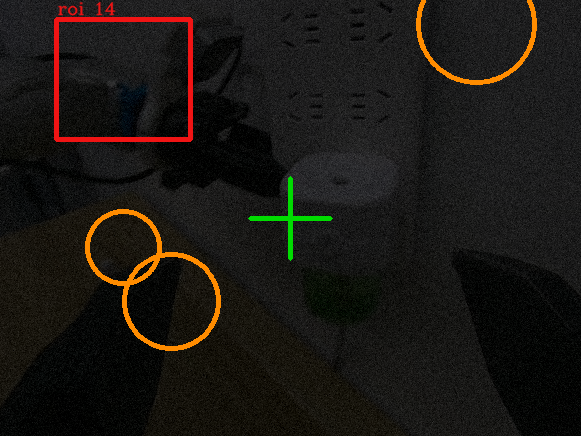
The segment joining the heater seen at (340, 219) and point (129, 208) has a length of 558 millimetres.
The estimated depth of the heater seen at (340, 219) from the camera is 198 millimetres.
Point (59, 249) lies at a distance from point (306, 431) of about 446 millimetres.
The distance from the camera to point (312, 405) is 383 millimetres.
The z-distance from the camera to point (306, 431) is 361 millimetres.
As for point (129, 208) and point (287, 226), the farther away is point (129, 208).
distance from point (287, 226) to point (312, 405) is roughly 245 millimetres
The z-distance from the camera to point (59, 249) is 577 millimetres.
